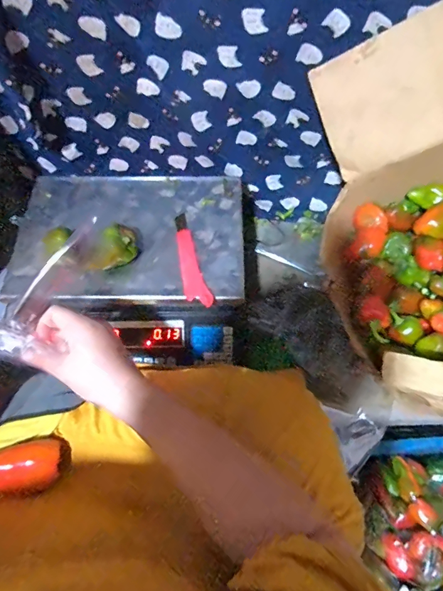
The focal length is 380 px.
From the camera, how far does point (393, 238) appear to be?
593mm

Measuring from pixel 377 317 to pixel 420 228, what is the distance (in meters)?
0.16

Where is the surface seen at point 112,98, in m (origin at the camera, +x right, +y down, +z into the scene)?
(-0.167, -0.300, 0.571)

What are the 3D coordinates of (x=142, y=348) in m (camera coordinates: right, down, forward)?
(-0.115, 0.077, 0.547)

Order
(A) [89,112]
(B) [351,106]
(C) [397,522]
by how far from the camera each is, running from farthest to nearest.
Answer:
1. (C) [397,522]
2. (A) [89,112]
3. (B) [351,106]

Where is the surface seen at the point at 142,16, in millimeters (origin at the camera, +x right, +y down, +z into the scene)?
(-97, -339, 456)

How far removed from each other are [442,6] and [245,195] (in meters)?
0.38

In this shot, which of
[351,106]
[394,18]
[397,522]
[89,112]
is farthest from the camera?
[397,522]

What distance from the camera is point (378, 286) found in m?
0.58

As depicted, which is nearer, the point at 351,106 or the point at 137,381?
the point at 137,381

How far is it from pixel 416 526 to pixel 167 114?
0.92m

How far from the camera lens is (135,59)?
20.32 inches

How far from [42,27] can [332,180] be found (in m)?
0.51

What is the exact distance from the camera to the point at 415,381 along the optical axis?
41.8 centimetres

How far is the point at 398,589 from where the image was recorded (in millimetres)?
716

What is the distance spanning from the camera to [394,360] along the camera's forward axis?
42.7 cm

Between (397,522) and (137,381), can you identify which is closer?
(137,381)

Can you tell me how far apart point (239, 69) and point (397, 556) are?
3.095 feet

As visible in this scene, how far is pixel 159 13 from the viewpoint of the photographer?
0.46 metres

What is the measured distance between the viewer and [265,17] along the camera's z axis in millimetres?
472

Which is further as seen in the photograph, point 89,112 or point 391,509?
point 391,509

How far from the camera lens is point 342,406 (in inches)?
22.77

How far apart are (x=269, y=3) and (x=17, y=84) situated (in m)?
0.35
